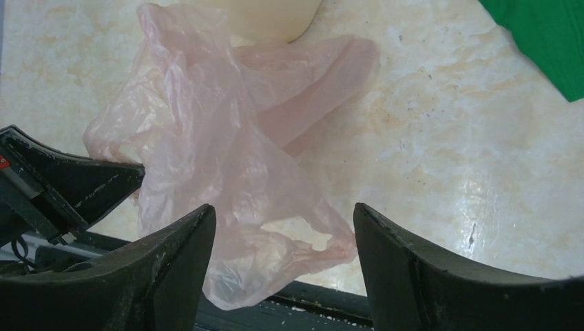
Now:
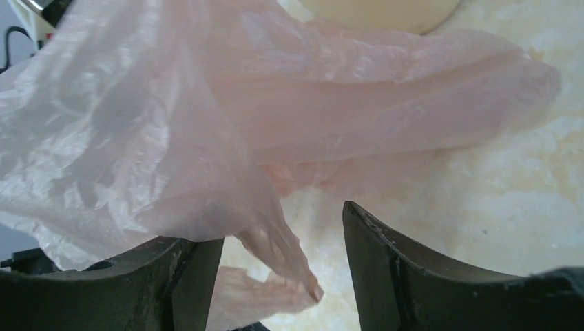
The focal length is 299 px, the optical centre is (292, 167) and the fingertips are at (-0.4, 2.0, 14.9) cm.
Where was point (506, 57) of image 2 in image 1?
[350, 44]
